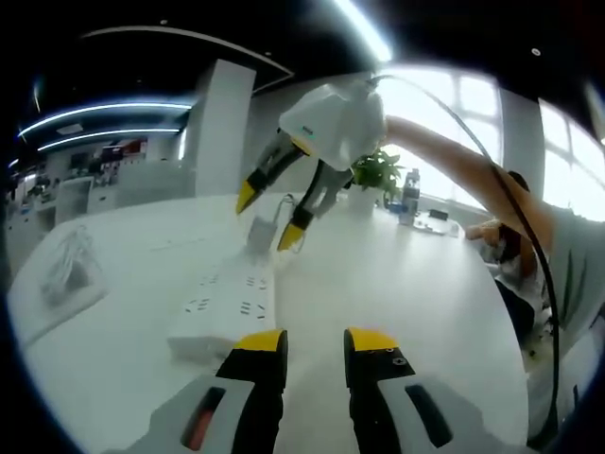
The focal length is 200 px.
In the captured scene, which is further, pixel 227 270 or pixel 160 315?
pixel 227 270

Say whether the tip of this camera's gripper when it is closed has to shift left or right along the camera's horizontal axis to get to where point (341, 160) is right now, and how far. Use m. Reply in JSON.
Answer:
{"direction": "right", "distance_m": 0.027}

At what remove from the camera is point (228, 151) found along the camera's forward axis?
2.29 meters

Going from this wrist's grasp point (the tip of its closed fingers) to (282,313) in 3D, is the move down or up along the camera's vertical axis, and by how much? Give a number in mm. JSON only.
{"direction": "down", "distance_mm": 30}

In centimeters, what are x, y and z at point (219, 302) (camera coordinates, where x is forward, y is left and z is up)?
(16.0, 8.1, -5.7)

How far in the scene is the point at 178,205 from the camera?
1.784 ft

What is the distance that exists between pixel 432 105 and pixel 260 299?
2.35m

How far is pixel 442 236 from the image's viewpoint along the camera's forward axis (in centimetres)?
66.1

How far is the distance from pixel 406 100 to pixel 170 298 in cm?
244.2

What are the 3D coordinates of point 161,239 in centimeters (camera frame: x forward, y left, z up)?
(30.8, 28.9, -0.2)

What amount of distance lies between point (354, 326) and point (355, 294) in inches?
2.50

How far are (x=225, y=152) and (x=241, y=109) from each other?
649 millimetres

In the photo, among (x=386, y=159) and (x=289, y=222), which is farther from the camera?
(x=386, y=159)

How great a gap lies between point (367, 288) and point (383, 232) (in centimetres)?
34.3

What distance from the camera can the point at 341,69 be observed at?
1.94 metres

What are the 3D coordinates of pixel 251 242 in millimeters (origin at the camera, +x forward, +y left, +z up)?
(279, 84, -5)

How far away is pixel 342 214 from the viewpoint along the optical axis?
721 millimetres

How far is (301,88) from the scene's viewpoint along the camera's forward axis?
91.67 inches

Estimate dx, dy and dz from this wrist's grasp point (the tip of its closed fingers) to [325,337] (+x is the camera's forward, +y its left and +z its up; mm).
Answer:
(56, -17, -46)

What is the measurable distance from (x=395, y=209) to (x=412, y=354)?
34.25 inches

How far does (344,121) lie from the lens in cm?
13.1

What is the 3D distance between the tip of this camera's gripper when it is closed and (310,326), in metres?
0.08

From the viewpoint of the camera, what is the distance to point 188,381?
0.335 ft

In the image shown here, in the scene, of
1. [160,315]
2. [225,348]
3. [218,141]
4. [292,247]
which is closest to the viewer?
[225,348]

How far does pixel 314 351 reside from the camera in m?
0.16

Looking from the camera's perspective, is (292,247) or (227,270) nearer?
(227,270)

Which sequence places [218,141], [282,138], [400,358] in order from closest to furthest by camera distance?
[400,358]
[282,138]
[218,141]
